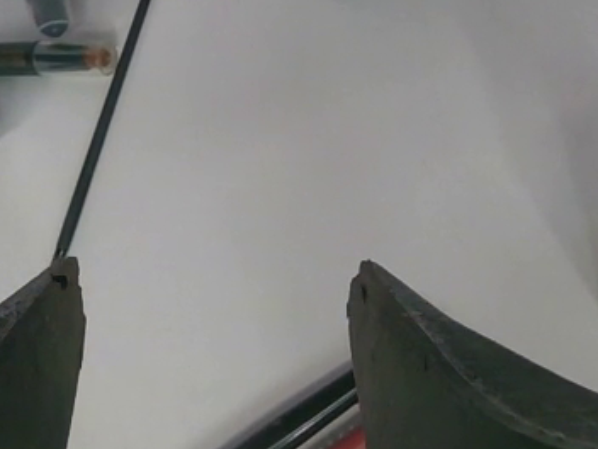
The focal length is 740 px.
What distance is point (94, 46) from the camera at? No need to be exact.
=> About 32cm.
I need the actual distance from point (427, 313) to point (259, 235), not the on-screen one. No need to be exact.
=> About 20cm.
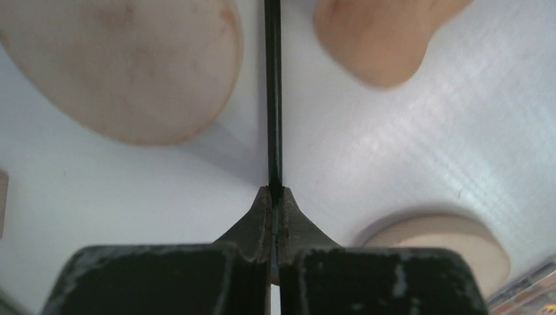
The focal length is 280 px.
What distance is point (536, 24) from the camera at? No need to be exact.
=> About 10cm.
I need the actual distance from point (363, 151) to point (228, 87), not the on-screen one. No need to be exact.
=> About 7cm.
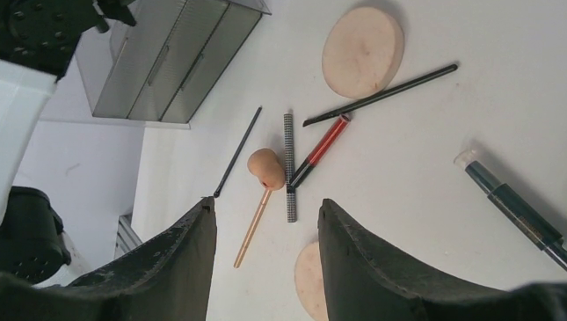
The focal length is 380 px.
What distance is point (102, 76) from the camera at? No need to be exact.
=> About 50cm.
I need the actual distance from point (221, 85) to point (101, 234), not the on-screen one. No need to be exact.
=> About 53cm.
